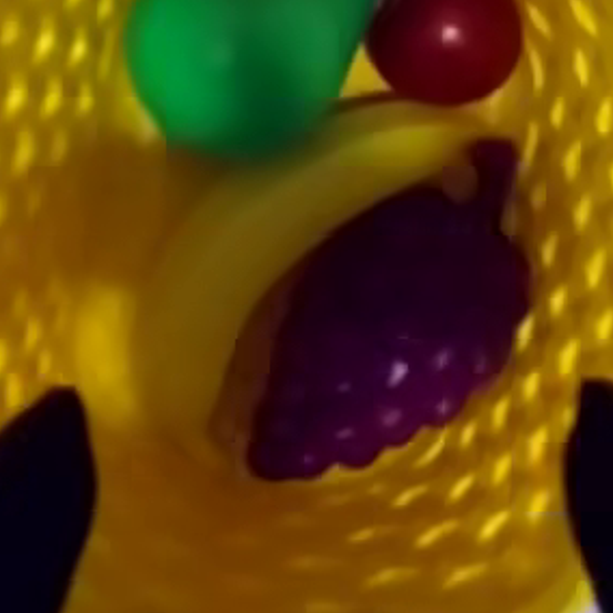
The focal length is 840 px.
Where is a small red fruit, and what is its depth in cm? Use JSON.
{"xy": [447, 39], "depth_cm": 22.9}
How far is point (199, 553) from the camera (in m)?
0.230
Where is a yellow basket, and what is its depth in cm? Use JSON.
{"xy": [421, 540], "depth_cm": 23.9}
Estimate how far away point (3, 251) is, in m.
0.188
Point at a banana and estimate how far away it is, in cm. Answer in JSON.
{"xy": [270, 210], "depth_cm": 23.8}
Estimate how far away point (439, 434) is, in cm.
25.9
